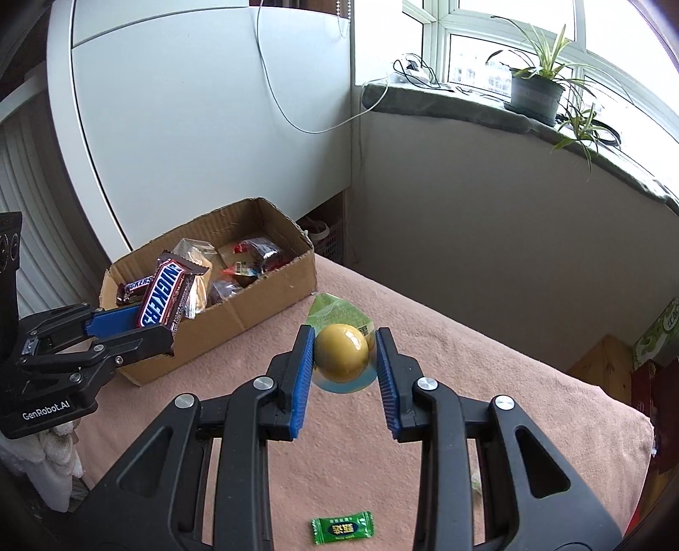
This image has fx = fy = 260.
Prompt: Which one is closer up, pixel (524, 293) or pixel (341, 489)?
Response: That would be pixel (341, 489).

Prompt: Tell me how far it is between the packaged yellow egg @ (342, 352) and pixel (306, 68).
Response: It's about 58 cm.

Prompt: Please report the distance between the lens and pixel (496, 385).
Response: I'd estimate 21 cm.

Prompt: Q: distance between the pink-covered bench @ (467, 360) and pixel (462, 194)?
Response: It comes to 48 cm.

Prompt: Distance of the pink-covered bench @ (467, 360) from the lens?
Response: 23 cm, roughly.

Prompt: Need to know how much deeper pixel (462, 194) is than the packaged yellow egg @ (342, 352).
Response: Pixel (462, 194) is 47 cm farther back.

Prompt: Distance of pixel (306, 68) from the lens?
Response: Estimated at 44 cm.

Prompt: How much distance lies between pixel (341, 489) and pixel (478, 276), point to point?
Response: Roughly 67 cm in a straight line.

